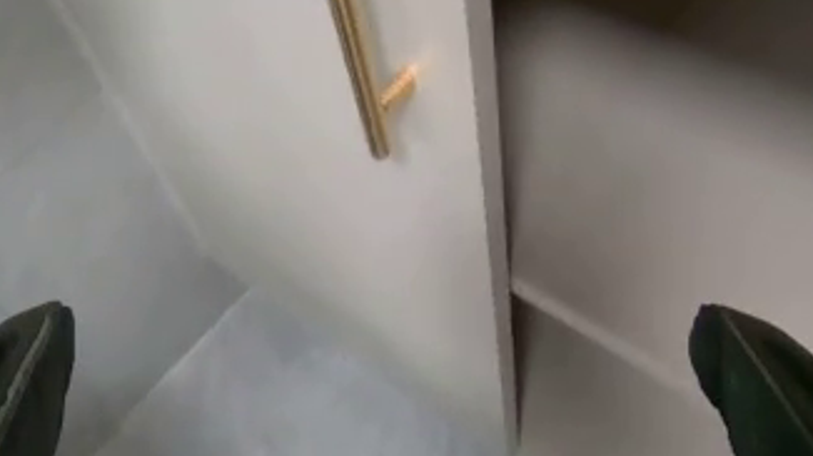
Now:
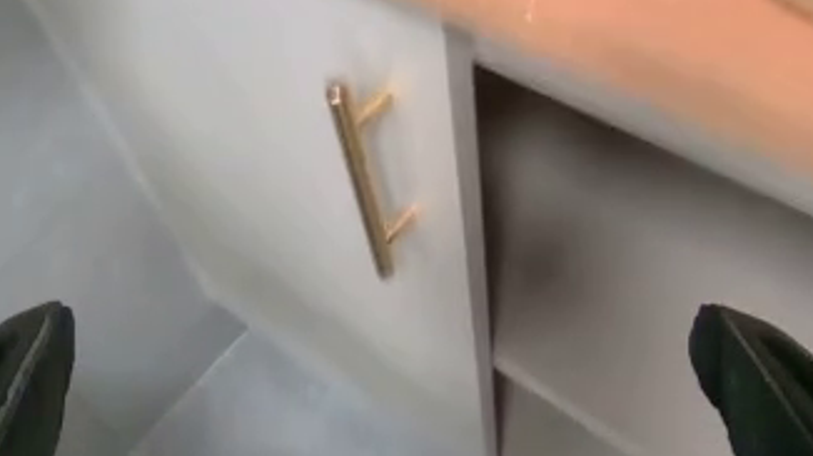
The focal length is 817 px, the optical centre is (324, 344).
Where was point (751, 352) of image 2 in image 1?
on the gripper
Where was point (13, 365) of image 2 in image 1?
on the gripper
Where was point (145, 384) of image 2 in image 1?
[138, 349]
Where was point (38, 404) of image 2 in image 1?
on the gripper
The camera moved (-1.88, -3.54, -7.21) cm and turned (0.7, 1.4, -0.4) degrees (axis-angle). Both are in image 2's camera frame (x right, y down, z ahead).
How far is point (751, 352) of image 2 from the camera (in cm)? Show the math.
Same point in image 1: it moves with the camera, so can't triangulate
Depth by eye: about 10.9 cm
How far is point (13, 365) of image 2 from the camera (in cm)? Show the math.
Same point in image 1: it moves with the camera, so can't triangulate
Depth by eye: about 10.7 cm
